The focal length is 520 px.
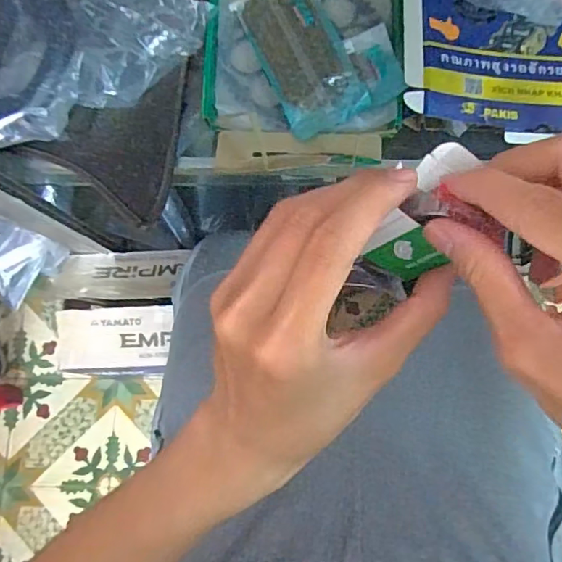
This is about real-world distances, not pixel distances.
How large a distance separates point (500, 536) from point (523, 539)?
23 millimetres

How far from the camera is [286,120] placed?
24.05 inches

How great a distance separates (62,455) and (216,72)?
2.508 feet

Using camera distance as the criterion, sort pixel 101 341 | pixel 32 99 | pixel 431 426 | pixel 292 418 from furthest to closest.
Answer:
pixel 101 341 → pixel 32 99 → pixel 431 426 → pixel 292 418

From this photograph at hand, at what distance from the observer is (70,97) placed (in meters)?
0.559

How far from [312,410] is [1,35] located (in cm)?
53.5

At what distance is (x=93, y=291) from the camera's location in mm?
847

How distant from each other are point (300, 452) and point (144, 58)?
521 millimetres

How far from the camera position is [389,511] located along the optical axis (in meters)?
0.427

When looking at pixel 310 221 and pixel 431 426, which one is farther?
pixel 431 426

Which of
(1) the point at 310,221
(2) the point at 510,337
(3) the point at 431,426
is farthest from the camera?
(3) the point at 431,426

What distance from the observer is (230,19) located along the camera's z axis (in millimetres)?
634

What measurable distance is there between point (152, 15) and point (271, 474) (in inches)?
21.31

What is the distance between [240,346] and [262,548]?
0.279 meters

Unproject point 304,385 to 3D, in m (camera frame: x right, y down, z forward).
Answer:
(0.010, 0.043, 0.217)

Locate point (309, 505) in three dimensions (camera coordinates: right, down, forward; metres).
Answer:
(0.024, 0.185, 0.434)

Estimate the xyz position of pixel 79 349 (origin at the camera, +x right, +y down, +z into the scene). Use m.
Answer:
(-0.313, 0.107, 0.858)

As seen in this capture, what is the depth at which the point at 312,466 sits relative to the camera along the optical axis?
46.0cm

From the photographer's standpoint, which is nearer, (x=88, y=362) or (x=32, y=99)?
(x=32, y=99)

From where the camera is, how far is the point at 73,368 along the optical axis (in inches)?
34.72

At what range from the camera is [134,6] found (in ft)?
1.936

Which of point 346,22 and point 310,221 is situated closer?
point 310,221

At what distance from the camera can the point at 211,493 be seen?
0.265 metres
